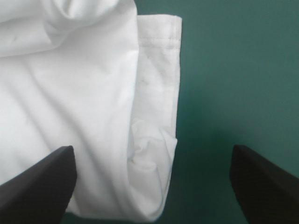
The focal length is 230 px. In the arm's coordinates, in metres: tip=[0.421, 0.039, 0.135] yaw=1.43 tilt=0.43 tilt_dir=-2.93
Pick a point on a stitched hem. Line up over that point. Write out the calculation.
Stitched hem: at (159, 37)
Spot straight below the gripper: (158, 151)
Gap right in the image ≈ -0.003 m
Gap up in the image ≈ 0.080 m
Image right, in the arm's axes = (cos(yaw), sin(yaw)) = (cos(1.43), sin(1.43)) = (0.140, 0.990)
Image up, in the arm's axes = (-sin(yaw), cos(yaw)) = (-0.990, 0.140)
Move = gap right × image right + gap up × image up = -0.003 × (0.140, 0.990) + 0.080 × (-0.990, 0.140) = (-0.080, 0.008) m
New position = tip + move = (0.421, 0.039) + (-0.080, 0.008) = (0.341, 0.047) m
Length of the move = √((-0.080)² + 0.008²) = 0.080 m
Lined up to begin with (within 0.02 m)? 0.080 ≥ 0.02, so no
